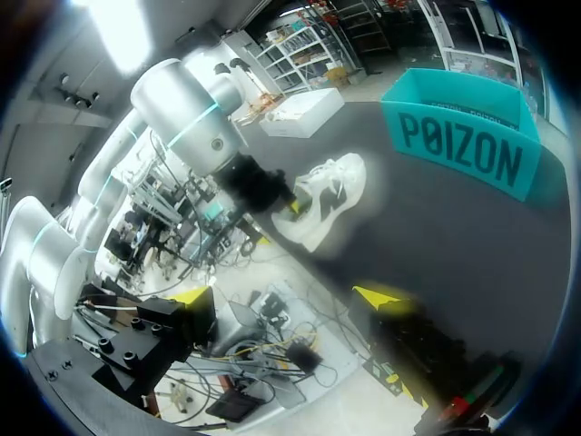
**Question:** I want the depth gap: how far behind the spot at column 369, row 200 is the spot at column 318, row 298?
A: 696 mm
B: 1136 mm
**Answer:** A

**Question:** Work out how far the spot at column 327, row 134 is from the camera's viewpoint.
A: 688 mm
B: 1315 mm
C: 2513 mm
D: 360 mm
**Answer:** A

**Question:** Report the depth value at the spot at column 152, row 115.
A: 304 mm
B: 182 mm
C: 109 mm
**Answer:** B

**Question:** How far does the camera sit from the spot at column 178, row 232?
A: 3022 mm
B: 2023 mm
**Answer:** B

**Question:** Camera-to-spot at column 306, row 247 range?
A: 91 mm
B: 199 mm
C: 952 mm
D: 435 mm
**Answer:** D

**Question:** Compute the depth of the spot at column 323, row 341 in camera coordinates.
A: 855 mm
B: 1763 mm
**Answer:** A

**Question:** Next, the distance between the spot at column 327, row 134 and the spot at column 178, row 232.
A: 1230 mm
B: 2013 mm
C: 752 mm
**Answer:** B

